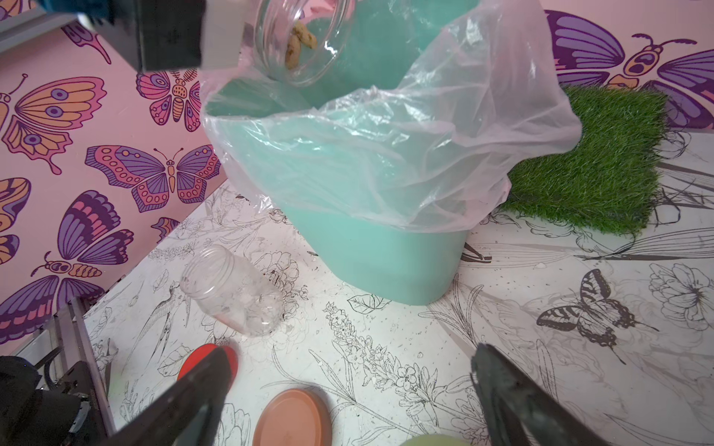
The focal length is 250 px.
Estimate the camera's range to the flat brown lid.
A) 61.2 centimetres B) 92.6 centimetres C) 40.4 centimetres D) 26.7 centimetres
D) 26.7 centimetres

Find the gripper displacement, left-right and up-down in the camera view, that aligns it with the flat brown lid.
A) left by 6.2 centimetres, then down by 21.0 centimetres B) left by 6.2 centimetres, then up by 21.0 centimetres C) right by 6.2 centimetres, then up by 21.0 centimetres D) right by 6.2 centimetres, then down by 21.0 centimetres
A) left by 6.2 centimetres, then down by 21.0 centimetres

